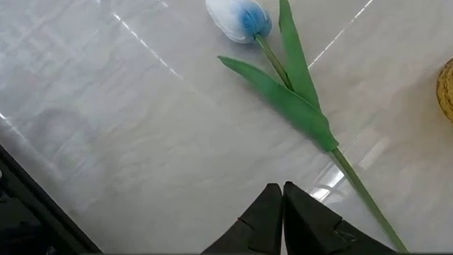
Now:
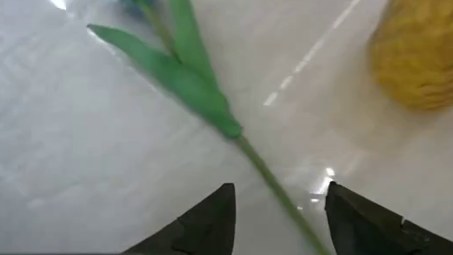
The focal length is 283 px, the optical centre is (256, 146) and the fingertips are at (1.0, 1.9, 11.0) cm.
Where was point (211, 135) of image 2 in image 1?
[312, 147]
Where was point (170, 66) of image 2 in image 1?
[285, 94]
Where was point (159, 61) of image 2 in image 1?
[275, 89]
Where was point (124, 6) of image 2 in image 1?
[246, 42]
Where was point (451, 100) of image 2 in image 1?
out of view
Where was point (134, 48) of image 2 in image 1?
[255, 78]
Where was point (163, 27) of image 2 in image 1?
[277, 61]
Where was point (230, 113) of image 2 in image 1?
[330, 132]
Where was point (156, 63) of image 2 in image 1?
[273, 90]
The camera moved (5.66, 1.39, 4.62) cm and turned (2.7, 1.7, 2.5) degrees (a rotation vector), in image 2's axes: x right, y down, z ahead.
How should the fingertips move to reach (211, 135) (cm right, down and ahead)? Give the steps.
In image 1: (312, 147)
Lens distortion: small
Without the rotation = (312, 147) rotated by (-2.7, -1.7, -2.5) degrees = (304, 158)
Disparity in x = 304 - 211 = 93 px
Pixels from centre = 304 - 256 = 48 px
Depth = (focal length · move right - pixels from centre · move ahead) / disparity = (283 · 5.66 - 48 · 4.62) / 93 = (1601.78 - 221.76) / 93 = 1380.02 / 93 = 14.8 cm
Right of the camera = (x - centre x) · depth / focal length = (211 - 256) · 14.8 / 283 = -2.4 cm
Down from the camera = (y - centre y) · depth / focal length = (135 - 146) · 14.8 / 283 = -0.6 cm
Offset = (right, down, depth) - fingertips = (-2.4, -0.6, 14.8) - (1.0, 1.9, 11.0) = (-3.4, -2.5, 3.8) cm
Would closing now pinch that exact spot? no
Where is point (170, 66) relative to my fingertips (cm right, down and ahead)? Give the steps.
In image 1: (285, 94)
Lens distortion: small
Without the rotation = (285, 94) rotated by (-2.7, -1.7, -2.5) degrees = (274, 107)
Disparity in x = 274 - 170 = 104 px
Pixels from centre = 274 - 256 = 18 px
Depth = (focal length · move right - pixels from centre · move ahead) / disparity = (283 · 5.66 - 18 · 4.62) / 104 = (1601.78 - 83.16) / 104 = 1518.62 / 104 = 14.6 cm
Right of the camera = (x - centre x) · depth / focal length = (170 - 256) · 14.6 / 283 = -4.4 cm
Down from the camera = (y - centre y) · depth / focal length = (66 - 146) · 14.6 / 283 = -4.1 cm
Offset = (right, down, depth) - fingertips = (-4.4, -4.1, 14.6) - (1.0, 1.9, 11.0) = (-5.4, -6.0, 3.6) cm
Would closing now pinch that exact spot? no
